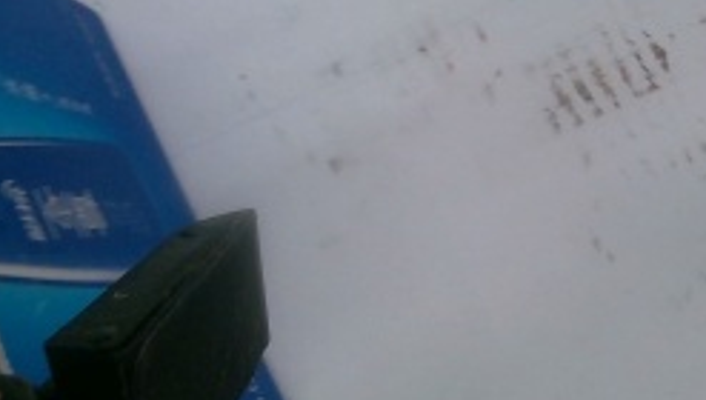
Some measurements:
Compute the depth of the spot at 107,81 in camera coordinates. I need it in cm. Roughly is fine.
33 cm.
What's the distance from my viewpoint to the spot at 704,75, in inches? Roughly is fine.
12 in.
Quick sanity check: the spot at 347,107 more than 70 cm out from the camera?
No.
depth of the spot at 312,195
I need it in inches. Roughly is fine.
13 in.
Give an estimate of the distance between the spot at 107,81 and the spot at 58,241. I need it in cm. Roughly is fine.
13 cm.
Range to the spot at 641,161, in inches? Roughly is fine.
12 in.
